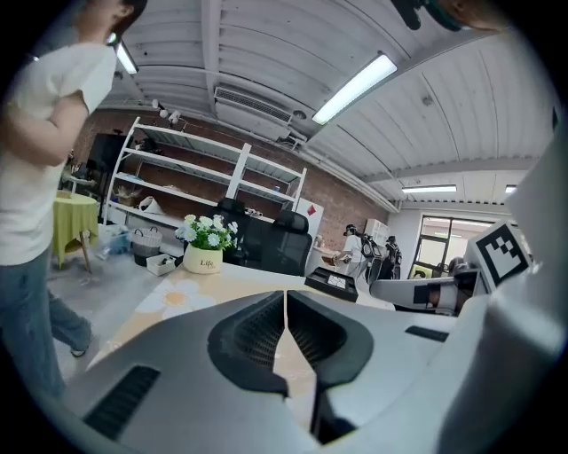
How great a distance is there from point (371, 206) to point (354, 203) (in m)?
0.769

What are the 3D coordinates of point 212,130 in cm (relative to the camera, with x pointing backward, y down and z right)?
(-204.8, -181.0, -134.4)

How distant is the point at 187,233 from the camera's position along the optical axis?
0.310 meters

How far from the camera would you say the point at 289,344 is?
20.8 centimetres

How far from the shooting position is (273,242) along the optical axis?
1149 mm

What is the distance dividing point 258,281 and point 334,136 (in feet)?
8.954

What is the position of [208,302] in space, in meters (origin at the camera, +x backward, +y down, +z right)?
(-0.254, 0.173, -0.169)

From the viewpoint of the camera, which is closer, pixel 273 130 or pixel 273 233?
pixel 273 233

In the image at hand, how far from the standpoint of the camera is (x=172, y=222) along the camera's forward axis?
1.639 meters

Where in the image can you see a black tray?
(330, 282)

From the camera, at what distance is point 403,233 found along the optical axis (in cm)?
342.5

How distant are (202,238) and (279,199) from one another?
1.998 m

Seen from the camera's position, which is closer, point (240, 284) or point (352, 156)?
point (240, 284)

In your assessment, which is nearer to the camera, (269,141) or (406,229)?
(269,141)

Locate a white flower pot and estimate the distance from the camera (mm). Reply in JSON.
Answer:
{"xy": [204, 249], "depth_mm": 360}

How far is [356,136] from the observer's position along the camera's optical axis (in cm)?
194.8

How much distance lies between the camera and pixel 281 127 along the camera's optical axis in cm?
191.4

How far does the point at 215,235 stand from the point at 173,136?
2.332 meters

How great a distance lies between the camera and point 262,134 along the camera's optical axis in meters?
2.217
